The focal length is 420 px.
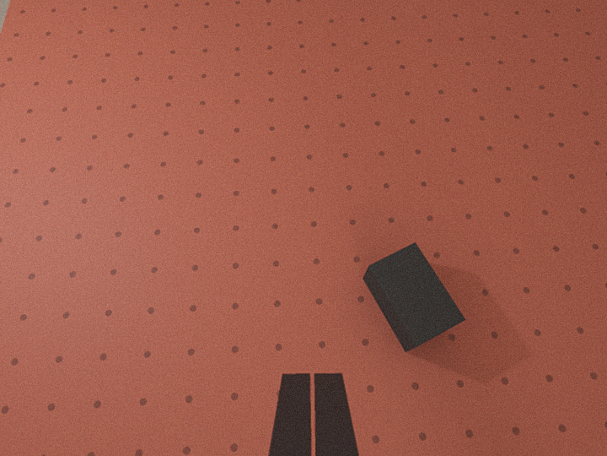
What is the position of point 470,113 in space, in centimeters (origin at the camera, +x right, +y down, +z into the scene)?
(15.9, -10.9, 39.8)

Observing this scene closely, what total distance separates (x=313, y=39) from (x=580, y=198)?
0.29 metres

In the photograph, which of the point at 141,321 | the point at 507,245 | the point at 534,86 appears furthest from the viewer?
the point at 534,86

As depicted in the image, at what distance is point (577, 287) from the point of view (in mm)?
334

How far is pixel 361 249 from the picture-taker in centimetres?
34.7

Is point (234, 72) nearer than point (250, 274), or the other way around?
point (250, 274)

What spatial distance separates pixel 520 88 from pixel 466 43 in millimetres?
73

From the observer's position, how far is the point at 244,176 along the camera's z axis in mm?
374

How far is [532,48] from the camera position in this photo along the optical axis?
42.8 centimetres

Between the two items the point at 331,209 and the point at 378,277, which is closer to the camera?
the point at 378,277

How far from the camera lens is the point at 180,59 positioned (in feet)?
1.39

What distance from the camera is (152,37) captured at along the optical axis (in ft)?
1.43

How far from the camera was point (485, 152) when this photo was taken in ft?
1.25

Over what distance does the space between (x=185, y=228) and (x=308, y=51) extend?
0.22 meters

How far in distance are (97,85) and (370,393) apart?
37.8 centimetres

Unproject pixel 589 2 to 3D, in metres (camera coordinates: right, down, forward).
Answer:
(0.309, -0.242, 0.452)

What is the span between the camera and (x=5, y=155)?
383mm
